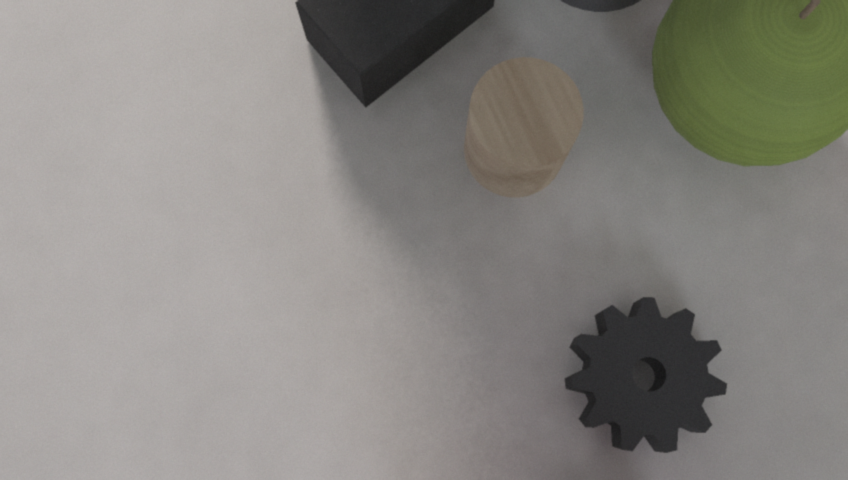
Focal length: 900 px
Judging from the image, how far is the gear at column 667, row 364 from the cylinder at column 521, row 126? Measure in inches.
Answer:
3.9 inches
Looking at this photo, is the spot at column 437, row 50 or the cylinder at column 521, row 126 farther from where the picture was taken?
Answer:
the spot at column 437, row 50
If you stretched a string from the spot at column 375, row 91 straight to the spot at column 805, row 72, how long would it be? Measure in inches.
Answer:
6.1 inches
